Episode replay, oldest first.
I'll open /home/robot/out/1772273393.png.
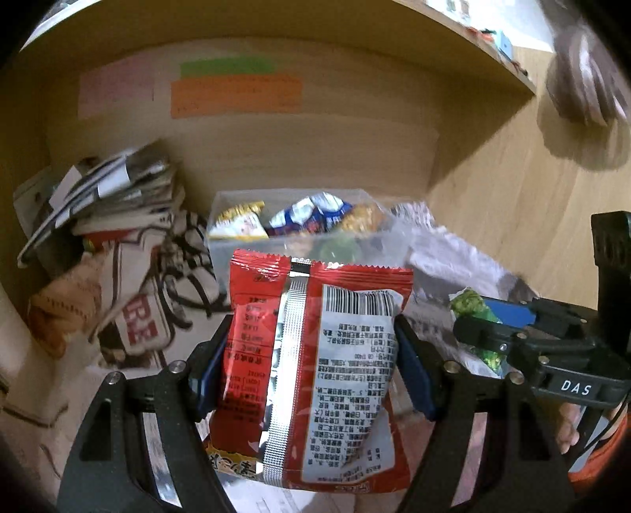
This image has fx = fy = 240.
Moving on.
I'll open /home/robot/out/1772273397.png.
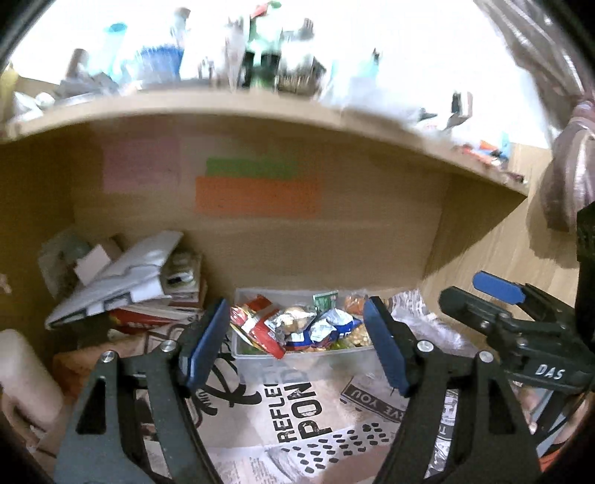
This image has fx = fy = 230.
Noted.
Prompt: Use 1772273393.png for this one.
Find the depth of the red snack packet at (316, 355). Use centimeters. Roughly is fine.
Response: Its depth is about 8 centimeters.

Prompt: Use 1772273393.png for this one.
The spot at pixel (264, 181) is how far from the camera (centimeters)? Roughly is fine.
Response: The camera is 39 centimeters from the spot at pixel (264, 181).

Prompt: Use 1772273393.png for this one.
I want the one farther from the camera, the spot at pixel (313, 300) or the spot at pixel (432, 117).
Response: The spot at pixel (432, 117) is further.

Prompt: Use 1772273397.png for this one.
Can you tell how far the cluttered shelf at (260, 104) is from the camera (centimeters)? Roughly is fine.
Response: 12 centimeters from the camera.

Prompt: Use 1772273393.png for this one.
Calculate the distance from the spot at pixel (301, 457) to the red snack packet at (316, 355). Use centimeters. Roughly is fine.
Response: Just about 4 centimeters.

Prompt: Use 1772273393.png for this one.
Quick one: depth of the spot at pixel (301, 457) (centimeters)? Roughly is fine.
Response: Looks like 6 centimeters.

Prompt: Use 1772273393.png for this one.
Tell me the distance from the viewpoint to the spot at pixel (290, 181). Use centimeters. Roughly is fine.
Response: Its depth is about 41 centimeters.

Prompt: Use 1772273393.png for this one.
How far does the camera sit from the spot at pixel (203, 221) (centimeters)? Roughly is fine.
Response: Close to 33 centimeters.

